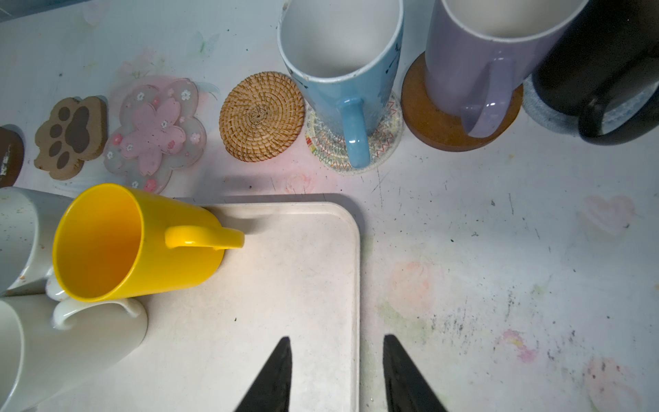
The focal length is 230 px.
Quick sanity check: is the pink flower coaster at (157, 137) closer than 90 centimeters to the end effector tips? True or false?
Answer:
True
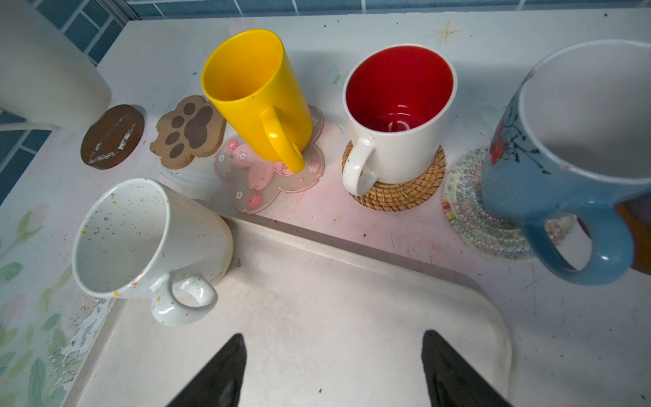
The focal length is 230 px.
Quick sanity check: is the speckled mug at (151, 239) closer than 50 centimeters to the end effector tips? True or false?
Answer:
True
